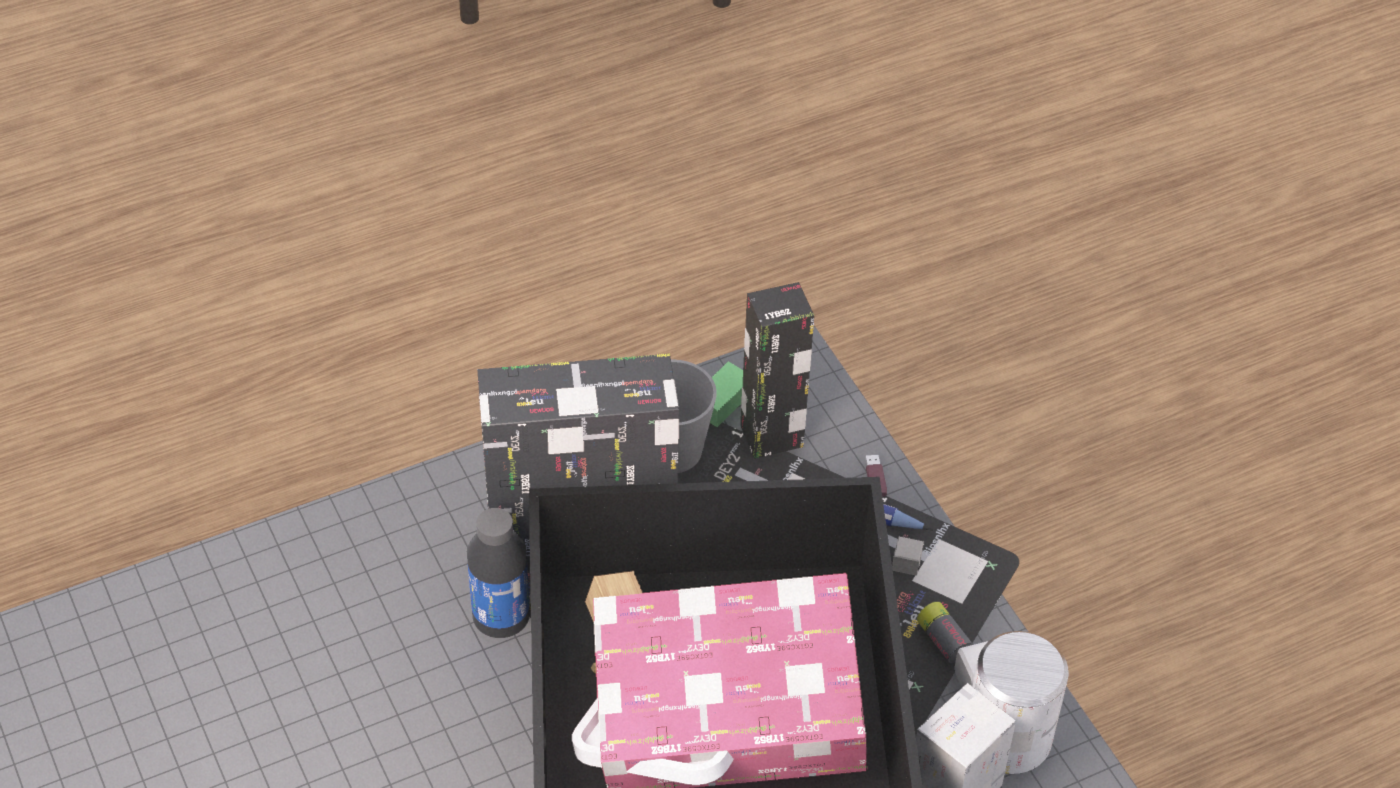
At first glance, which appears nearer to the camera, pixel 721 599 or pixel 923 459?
pixel 721 599

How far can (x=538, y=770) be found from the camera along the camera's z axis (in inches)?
73.04

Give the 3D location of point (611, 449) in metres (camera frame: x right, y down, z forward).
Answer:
(-0.074, 0.047, 2.012)

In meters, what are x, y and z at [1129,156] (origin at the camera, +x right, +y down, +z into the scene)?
(0.613, -0.339, 3.416)

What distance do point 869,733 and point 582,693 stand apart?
0.246 metres

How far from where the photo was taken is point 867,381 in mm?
3129

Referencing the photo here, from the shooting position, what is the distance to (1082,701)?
2.812 m

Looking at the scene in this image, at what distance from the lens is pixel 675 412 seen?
1.986 meters

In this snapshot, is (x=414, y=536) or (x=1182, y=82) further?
(x=1182, y=82)

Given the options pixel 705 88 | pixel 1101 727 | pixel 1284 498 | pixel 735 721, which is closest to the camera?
pixel 735 721

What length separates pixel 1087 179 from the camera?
338.3cm

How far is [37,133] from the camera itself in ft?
11.160

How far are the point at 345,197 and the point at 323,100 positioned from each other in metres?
0.204

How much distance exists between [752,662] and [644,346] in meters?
1.272

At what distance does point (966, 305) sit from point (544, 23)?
816 mm

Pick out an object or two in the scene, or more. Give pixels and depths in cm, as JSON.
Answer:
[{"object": "cube", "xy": [907, 556], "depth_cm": 211.8}]

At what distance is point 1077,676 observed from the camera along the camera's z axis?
9.300 ft

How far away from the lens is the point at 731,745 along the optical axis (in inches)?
74.24
